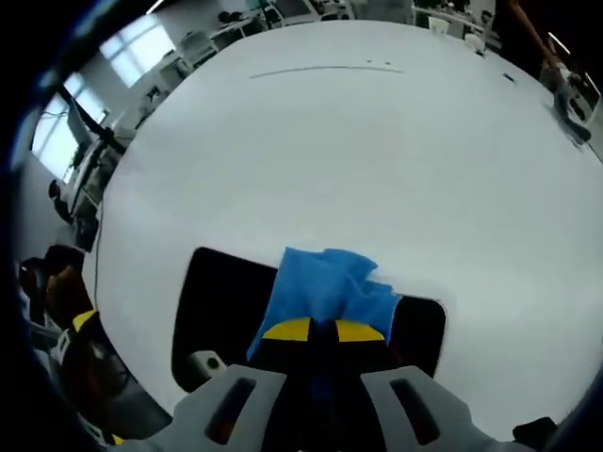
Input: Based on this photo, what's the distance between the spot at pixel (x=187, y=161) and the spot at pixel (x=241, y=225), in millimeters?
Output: 164 mm
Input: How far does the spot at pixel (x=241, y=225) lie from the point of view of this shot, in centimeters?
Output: 17.8 cm
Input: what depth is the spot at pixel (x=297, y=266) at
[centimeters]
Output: 12.7 cm
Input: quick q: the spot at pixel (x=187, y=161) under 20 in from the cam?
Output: Yes
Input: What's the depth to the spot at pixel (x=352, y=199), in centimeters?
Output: 16.6 cm
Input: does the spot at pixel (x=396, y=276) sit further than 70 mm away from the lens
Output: Yes
